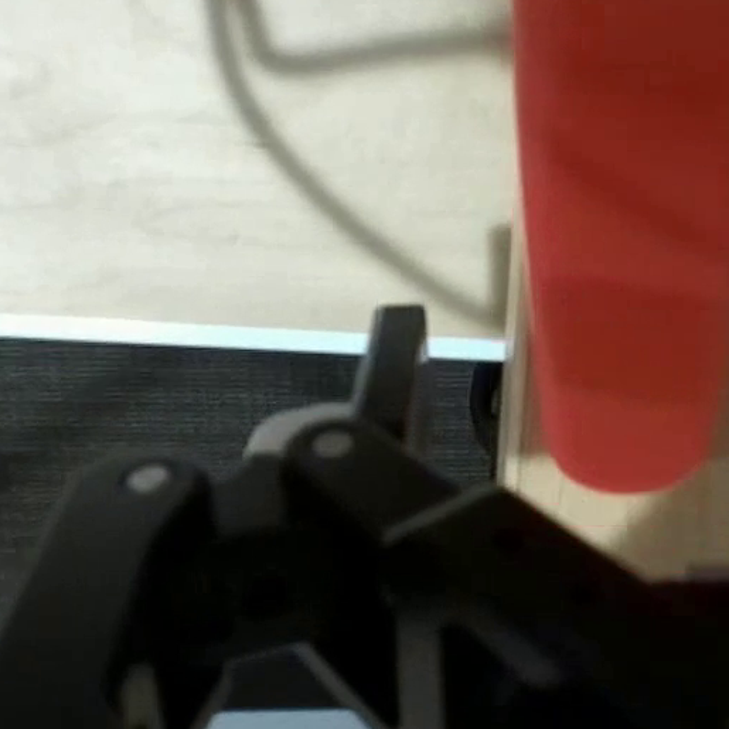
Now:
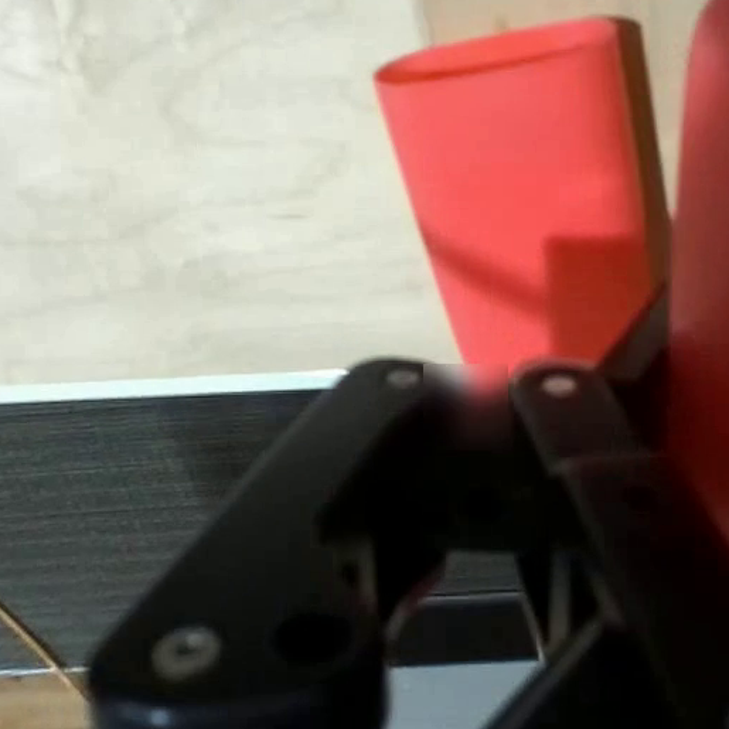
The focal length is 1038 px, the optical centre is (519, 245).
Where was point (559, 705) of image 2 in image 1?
on the gripper
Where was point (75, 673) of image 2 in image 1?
out of view
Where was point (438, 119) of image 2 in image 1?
[586, 1]
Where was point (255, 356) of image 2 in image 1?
[171, 301]
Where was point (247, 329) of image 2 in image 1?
[168, 268]
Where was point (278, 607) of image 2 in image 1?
on the gripper
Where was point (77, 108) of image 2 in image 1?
out of view
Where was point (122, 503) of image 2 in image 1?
out of view
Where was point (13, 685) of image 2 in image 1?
out of view
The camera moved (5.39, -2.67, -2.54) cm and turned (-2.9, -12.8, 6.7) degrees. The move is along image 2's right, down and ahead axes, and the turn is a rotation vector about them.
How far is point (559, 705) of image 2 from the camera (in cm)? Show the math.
In image 1: it moves with the camera, so can't triangulate
Depth ≈ 8.2 cm
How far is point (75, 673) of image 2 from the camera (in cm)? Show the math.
In image 1: out of view, so can't triangulate
Depth ≈ 147.3 cm
